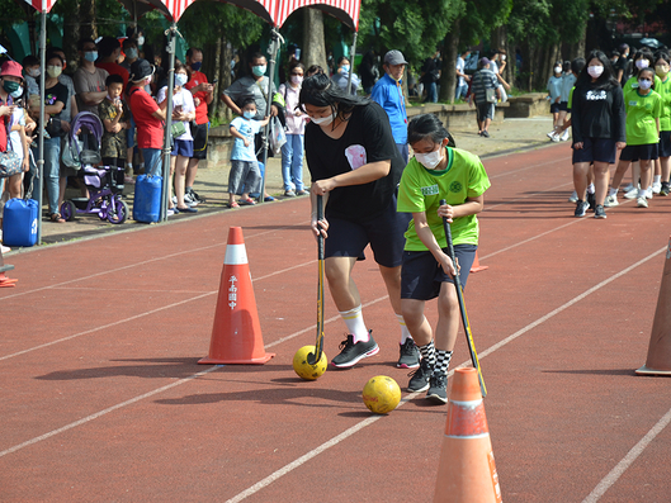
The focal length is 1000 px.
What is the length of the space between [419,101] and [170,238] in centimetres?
2577

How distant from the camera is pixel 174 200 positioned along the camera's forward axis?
49.5 feet

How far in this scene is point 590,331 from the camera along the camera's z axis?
7344mm

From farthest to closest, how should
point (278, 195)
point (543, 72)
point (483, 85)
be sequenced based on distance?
point (543, 72) > point (483, 85) > point (278, 195)

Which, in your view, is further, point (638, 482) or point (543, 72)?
point (543, 72)

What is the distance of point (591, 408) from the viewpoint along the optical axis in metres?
5.51

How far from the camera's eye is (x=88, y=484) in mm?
4552

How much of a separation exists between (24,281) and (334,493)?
623 centimetres

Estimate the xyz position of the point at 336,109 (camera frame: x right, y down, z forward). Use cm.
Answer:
(1, -86, 600)

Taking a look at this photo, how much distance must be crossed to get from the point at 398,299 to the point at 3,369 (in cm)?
269

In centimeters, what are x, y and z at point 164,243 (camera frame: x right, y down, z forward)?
(-204, -9, 1192)

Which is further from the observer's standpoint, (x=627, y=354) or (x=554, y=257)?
(x=554, y=257)

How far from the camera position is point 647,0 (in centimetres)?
4778

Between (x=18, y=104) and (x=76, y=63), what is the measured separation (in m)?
4.89

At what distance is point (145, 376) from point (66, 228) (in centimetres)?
696

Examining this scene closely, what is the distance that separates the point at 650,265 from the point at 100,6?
13.8 m

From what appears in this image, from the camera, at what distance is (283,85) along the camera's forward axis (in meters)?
15.9

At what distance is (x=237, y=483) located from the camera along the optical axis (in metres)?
4.53

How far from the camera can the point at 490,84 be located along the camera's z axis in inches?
1011

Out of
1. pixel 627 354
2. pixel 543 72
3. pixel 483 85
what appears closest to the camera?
pixel 627 354

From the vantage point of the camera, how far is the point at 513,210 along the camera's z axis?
14331mm

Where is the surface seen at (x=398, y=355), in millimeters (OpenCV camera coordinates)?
(434, 711, 6813)

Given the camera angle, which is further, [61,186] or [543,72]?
[543,72]
